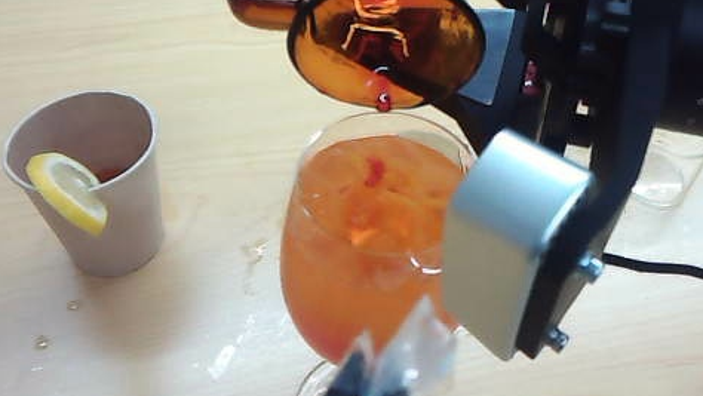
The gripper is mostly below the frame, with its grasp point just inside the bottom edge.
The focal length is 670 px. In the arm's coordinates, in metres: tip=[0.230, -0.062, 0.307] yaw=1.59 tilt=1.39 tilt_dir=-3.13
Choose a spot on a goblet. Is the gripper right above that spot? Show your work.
Goblet: at (371, 245)
Where the gripper would land: below the picture
Offset right in the picture: about -0.007 m
Offset up in the picture: about 0.094 m
Picture right, in the arm's axes = (cos(yaw), sin(yaw)) = (cos(1.59), sin(1.59)) = (-0.019, 1.000)
Picture up, in the arm's axes = (-sin(yaw), cos(yaw)) = (-1.000, -0.019)
Move = offset right * picture right + offset up * picture up = -0.007 * (-0.019, 1.000) + 0.094 * (-1.000, -0.019) = (-0.094, -0.009) m
Target = tip + move = (0.230, -0.062) + (-0.094, -0.009) = (0.136, -0.071) m
Distance to move = sqrt((-0.094)^2 + (-0.009)^2) = 0.094 m
Lined up (within 0.02 m)? 0.094 >= 0.02, so no
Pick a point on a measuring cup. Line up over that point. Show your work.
Measuring cup: at (380, 14)
Where the gripper would land: below the picture
Offset right in the picture: about -0.008 m
Offset up in the picture: about 0.132 m
Picture right, in the arm's axes = (cos(yaw), sin(yaw)) = (cos(1.59), sin(1.59)) = (-0.019, 1.000)
Picture up, in the arm's axes = (-sin(yaw), cos(yaw)) = (-1.000, -0.019)
Move = offset right * picture right + offset up * picture up = -0.008 * (-0.019, 1.000) + 0.132 * (-1.000, -0.019) = (-0.132, -0.011) m
Target = tip + move = (0.230, -0.062) + (-0.132, -0.011) = (0.098, -0.073) m
Distance to move = sqrt((-0.132)^2 + (-0.011)^2) = 0.132 m
Lined up already (within 0.02 m)? 0.132 >= 0.02, so no
